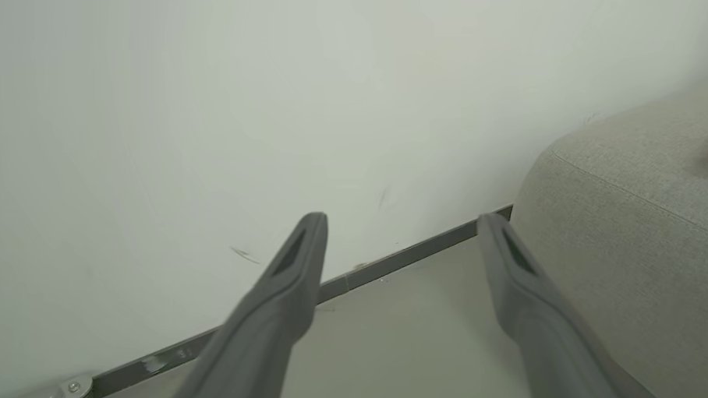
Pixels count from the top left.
Between the surface at [127, 375] and the surface at [677, 96], the lens is nearest to the surface at [677, 96].
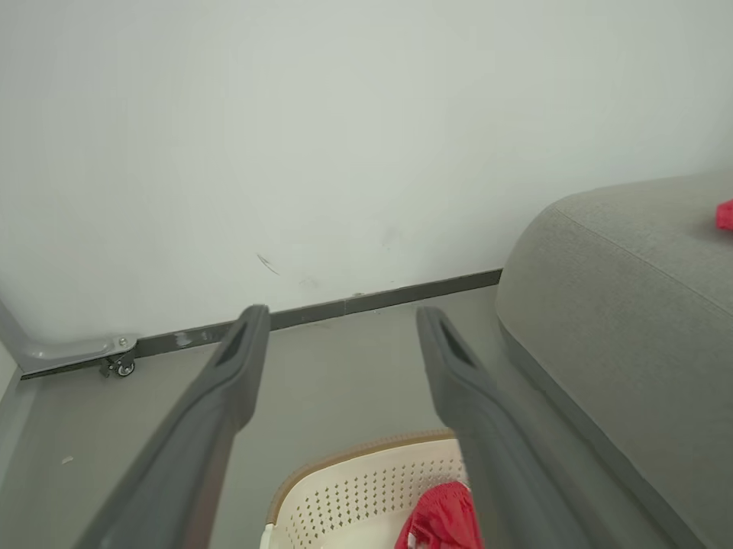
Between the surface at [218, 316] and the surface at [192, 427], the lens is nearest to the surface at [192, 427].
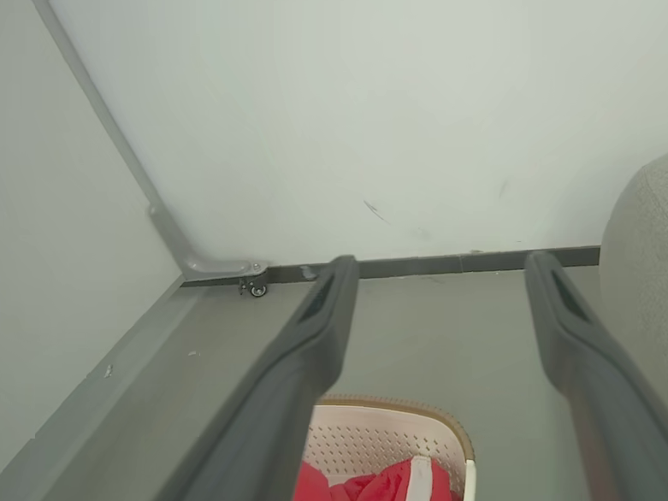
Between the surface at [253, 37] and the surface at [312, 373], the lens is nearest to the surface at [312, 373].
